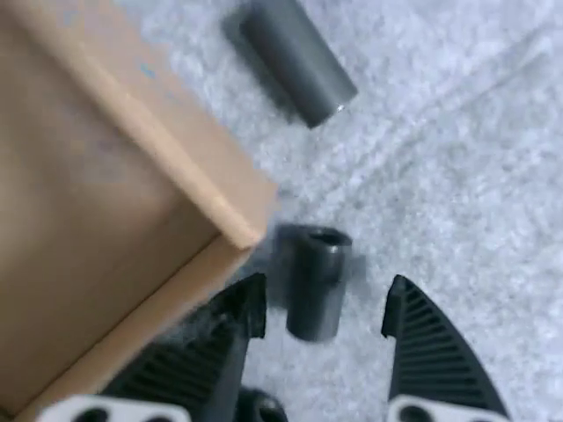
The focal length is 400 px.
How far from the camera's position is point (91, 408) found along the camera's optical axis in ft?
0.236

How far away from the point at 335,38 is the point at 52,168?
10.5cm

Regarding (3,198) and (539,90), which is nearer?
(539,90)

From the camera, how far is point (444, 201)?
130 millimetres

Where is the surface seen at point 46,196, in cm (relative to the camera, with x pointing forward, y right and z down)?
(14.1, -8.8, -0.5)

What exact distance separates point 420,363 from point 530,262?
70mm

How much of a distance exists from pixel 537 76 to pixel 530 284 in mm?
68

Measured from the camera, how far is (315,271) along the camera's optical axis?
0.413ft

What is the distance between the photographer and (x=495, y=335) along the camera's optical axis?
0.462ft

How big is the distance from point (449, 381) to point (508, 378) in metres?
0.083

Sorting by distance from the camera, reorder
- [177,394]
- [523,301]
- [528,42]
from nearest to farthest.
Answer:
[177,394] < [528,42] < [523,301]

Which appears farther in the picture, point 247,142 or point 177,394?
point 247,142

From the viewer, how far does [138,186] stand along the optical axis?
13.8 centimetres

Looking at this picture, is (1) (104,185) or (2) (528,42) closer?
(2) (528,42)

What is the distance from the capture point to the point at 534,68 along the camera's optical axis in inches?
4.62

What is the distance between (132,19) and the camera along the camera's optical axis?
0.123 metres

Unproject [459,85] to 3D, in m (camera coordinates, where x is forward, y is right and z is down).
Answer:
(0.121, 0.051, -0.038)

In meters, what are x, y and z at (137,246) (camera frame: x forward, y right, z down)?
(0.144, -0.056, 0.013)

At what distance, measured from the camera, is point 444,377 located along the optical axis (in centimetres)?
8.3

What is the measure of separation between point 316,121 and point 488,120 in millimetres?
53

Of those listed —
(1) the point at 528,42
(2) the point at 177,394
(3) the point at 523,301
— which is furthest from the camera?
(3) the point at 523,301

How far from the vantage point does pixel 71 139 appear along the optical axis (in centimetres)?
13.5

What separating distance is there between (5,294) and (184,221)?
8.0 centimetres
